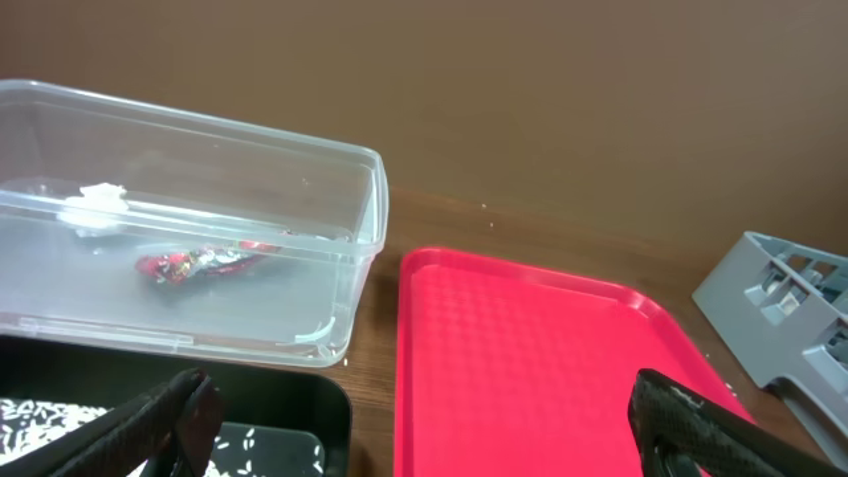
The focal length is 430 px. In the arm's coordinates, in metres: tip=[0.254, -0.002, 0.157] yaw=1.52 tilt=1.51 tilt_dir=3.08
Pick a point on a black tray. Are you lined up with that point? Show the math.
Black tray: pixel (51, 371)
Spot straight below the gripper: below the image
Error right in the image ≈ -0.170 m
Error up in the image ≈ 0.098 m
Image right, in the arm's axes = (cos(yaw), sin(yaw)) = (cos(1.52), sin(1.52)) = (0.051, 0.999)
Image up, in the arm's axes = (-sin(yaw), cos(yaw)) = (-0.999, 0.051)
Move = error right × image right + error up × image up = -0.170 × (0.051, 0.999) + 0.098 × (-0.999, 0.051) = (-0.107, -0.165) m
New position = tip + move = (0.254, -0.002) + (-0.107, -0.165) = (0.147, -0.167) m
Length of the move = √((-0.107)² + (-0.165)²) = 0.197 m
Lined up (within 0.02 m)? 0.197 ≥ 0.02, so no
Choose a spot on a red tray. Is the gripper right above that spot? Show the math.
Red tray: pixel (528, 339)
Spot straight below the gripper: below the image
Error right in the image ≈ 0.140 m
Error up in the image ≈ 0.229 m
Image right, in the arm's axes = (cos(yaw), sin(yaw)) = (cos(1.52), sin(1.52)) = (0.051, 0.999)
Image up, in the arm's axes = (-sin(yaw), cos(yaw)) = (-0.999, 0.051)
Move = error right × image right + error up × image up = 0.140 × (0.051, 0.999) + 0.229 × (-0.999, 0.051) = (-0.222, 0.152) m
New position = tip + move = (0.254, -0.002) + (-0.222, 0.152) = (0.032, 0.150) m
Length of the move = √((-0.222)² + 0.152²) = 0.269 m
Lined up (within 0.02 m)? 0.269 ≥ 0.02, so no
